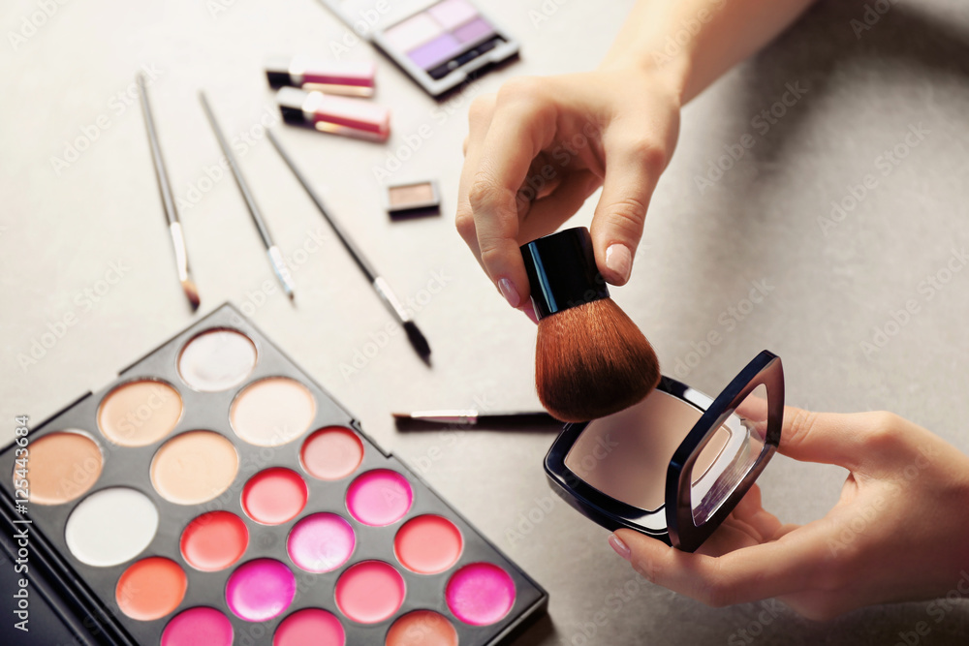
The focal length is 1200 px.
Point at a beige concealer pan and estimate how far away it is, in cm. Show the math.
Location: (140, 413)
Opposite edges: (98, 425), (181, 399)
Apparent size = sqrt((181 - 98)^2 + (425 - 399)^2) = 87 px
Real size: about 3.9 cm
Depth = focal length * real size / apparent size = 1200 * 3.9 / 87 = 53.8 cm
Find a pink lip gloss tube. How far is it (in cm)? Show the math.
Location: (334, 113)
Opposite edges: (276, 101), (390, 126)
Apparent size = sqrt((390 - 276)^2 + (126 - 101)^2) = 117 px
Real size: about 6.1 cm
Depth = focal length * real size / apparent size = 1200 * 6.1 / 117 = 62.6 cm
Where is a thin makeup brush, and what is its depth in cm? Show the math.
Location: (169, 201)
Opposite edges: (140, 74), (194, 310)
Apparent size = sqrt((194 - 140)^2 + (310 - 74)^2) = 242 px
Real size: about 12.0 cm
Depth = focal length * real size / apparent size = 1200 * 12.0 / 242 = 59.5 cm
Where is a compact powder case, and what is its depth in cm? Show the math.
Location: (672, 455)
Opposite edges: (566, 500), (783, 411)
Apparent size = sqrt((783 - 566)^2 + (500 - 411)^2) = 235 px
Real size: about 9.4 cm
Depth = focal length * real size / apparent size = 1200 * 9.4 / 235 = 48.0 cm
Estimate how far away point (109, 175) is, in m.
0.624
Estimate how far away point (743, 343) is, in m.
0.561
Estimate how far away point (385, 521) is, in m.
0.514
